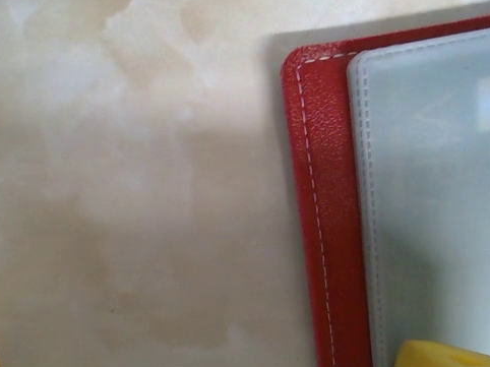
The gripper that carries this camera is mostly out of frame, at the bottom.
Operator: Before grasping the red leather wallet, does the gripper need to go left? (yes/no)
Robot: No.
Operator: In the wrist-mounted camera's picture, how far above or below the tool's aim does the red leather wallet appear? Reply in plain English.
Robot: In the wrist view, the vertical jog that puts the tool tip in line with the red leather wallet is 5.7 centimeters up.
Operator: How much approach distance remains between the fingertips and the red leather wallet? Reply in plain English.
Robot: Along the tool axis, the red leather wallet sits beyond the tool tip by 2.3 centimeters.
